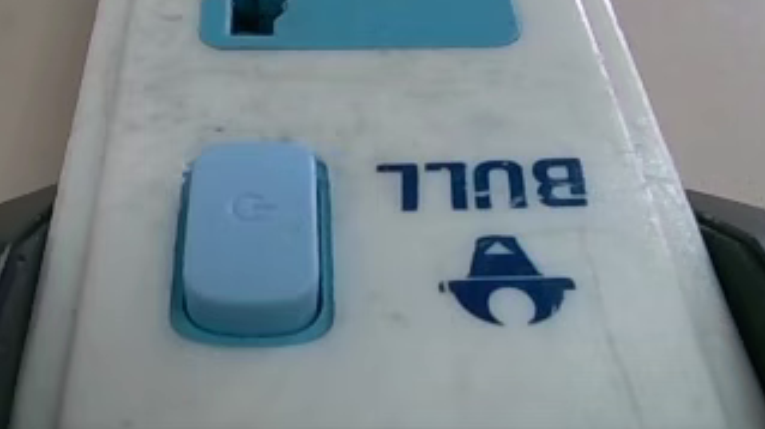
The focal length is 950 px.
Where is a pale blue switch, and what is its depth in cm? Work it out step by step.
Location: (250, 267)
Edge pixels: (183, 239), (322, 239)
Span in the image = 322 - 183 = 139 px
Physical span ≈ 1.1 cm
Depth = focal length * physical span / span in the image = 950 * 1.1 / 139 = 7.5 cm
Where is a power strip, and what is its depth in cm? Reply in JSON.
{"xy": [384, 341], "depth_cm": 7.4}
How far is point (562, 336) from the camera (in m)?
0.073
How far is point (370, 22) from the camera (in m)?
0.101
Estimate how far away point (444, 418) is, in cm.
6.9
